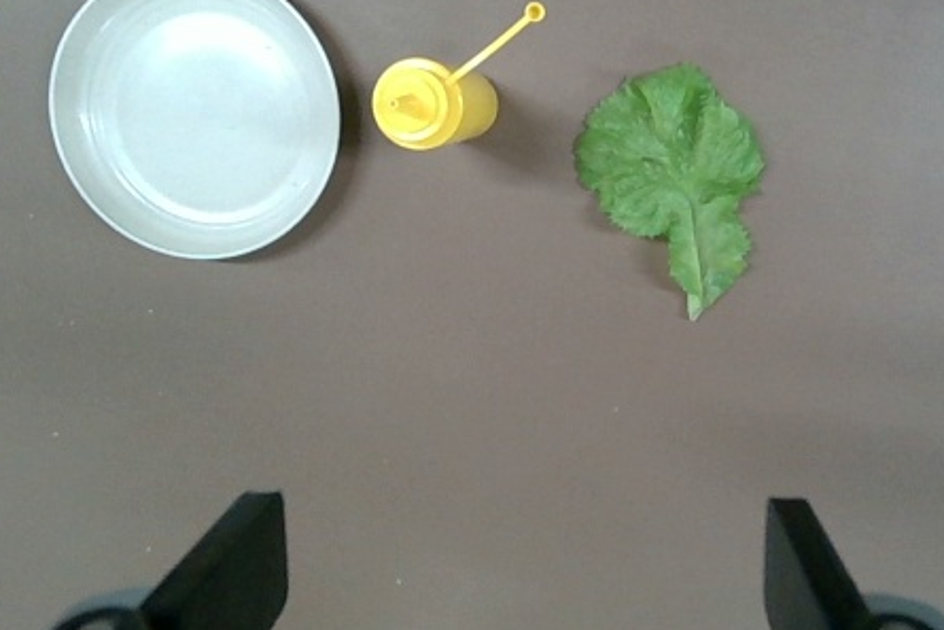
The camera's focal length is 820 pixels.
**I want to know how far the leaf at [669, 155] is from the camera. In cm, please.**
54.4 centimetres.

**What's the minimum gripper opening that fits around the leaf at [669, 155], in cm?**
13.9 centimetres.

**Please determine how far apart the plate at [191, 85] and the leaf at [669, 155] are. In cm, please.**
33.1 centimetres.

